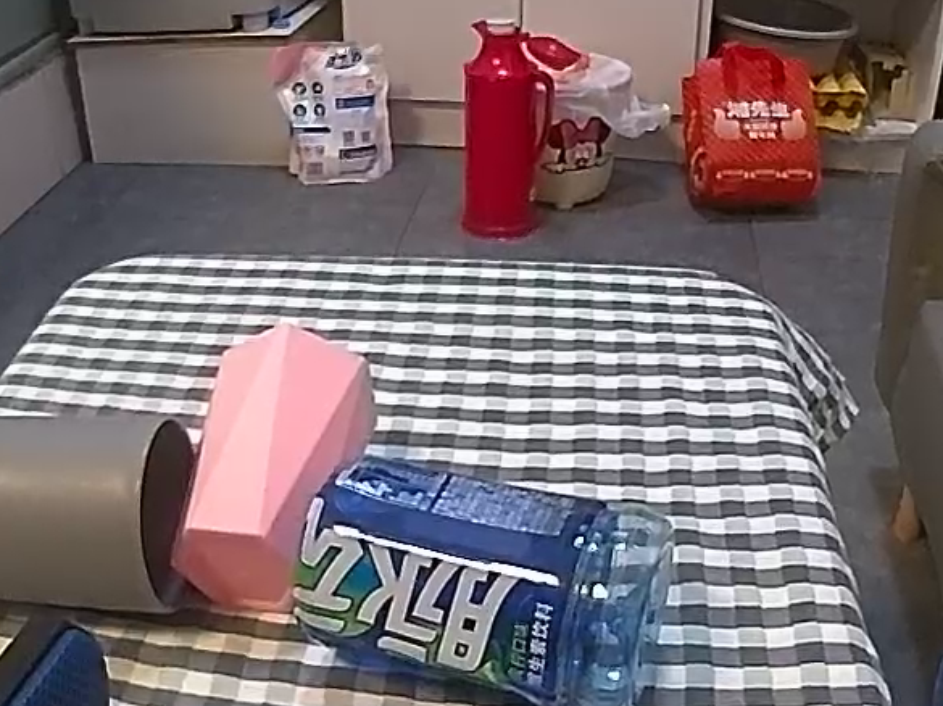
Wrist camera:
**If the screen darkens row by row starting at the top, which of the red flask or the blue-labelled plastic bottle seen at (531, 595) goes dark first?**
The red flask

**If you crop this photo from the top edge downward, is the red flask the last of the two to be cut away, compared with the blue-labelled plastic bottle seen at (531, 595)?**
No

